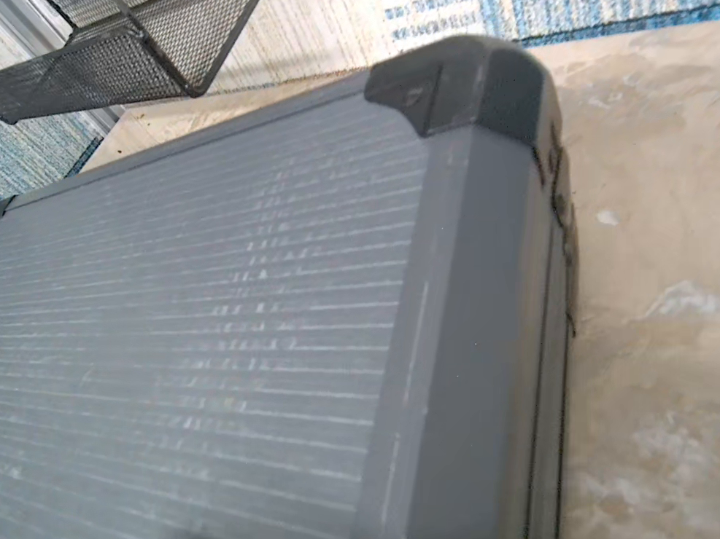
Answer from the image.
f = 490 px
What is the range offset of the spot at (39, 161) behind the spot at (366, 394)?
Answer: 19.8 inches
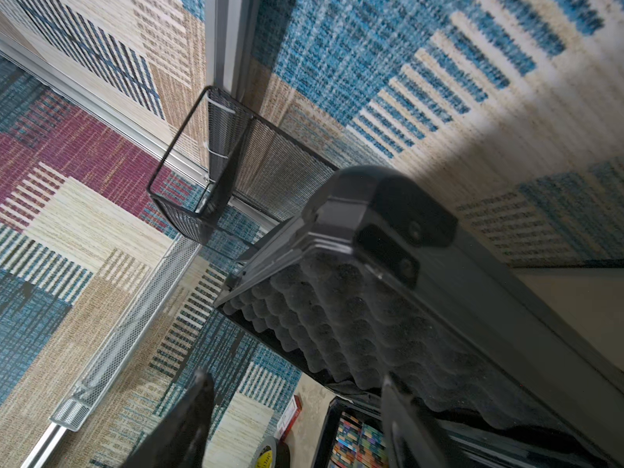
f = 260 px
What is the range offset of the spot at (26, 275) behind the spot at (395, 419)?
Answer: 16.5 inches
